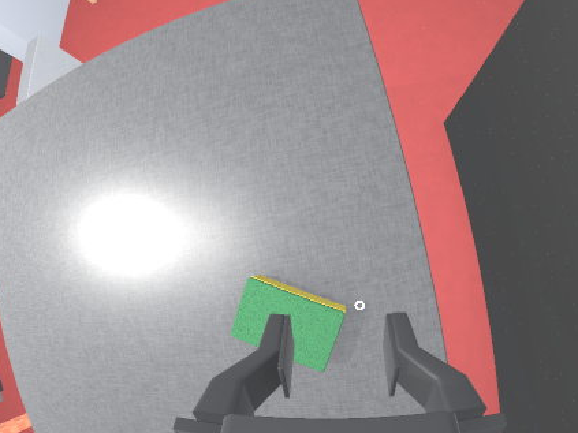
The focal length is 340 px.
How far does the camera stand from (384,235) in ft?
1.15

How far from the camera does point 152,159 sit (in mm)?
415

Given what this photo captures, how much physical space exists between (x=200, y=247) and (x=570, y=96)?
0.63 metres

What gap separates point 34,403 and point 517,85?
1167mm

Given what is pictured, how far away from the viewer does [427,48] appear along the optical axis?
1213mm

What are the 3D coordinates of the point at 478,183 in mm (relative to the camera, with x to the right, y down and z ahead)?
(603, -103, 965)

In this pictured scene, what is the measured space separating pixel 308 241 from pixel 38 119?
1.704 feet

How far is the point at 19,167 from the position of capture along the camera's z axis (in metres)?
0.48

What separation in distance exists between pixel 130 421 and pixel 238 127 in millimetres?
435

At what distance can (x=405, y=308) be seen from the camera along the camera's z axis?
1.112 feet

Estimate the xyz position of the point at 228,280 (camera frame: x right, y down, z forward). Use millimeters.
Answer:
(-69, 73, 381)

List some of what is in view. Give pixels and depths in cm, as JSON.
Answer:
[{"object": "sponge", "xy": [304, 310], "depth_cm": 32.5}]

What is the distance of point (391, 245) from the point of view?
347 mm

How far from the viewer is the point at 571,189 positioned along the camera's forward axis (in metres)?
0.47

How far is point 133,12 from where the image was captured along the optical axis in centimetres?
155.4
